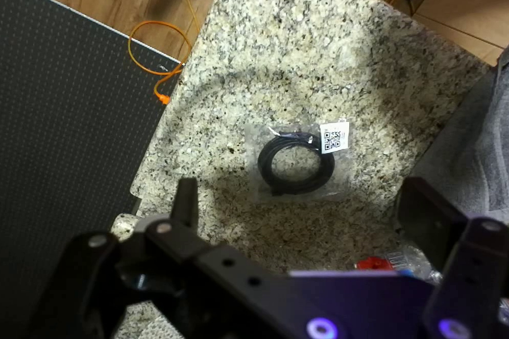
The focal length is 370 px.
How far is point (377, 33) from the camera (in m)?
0.567
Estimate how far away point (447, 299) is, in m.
0.077
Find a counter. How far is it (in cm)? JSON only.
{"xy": [291, 27], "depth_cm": 56.2}
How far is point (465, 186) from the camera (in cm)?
60.5
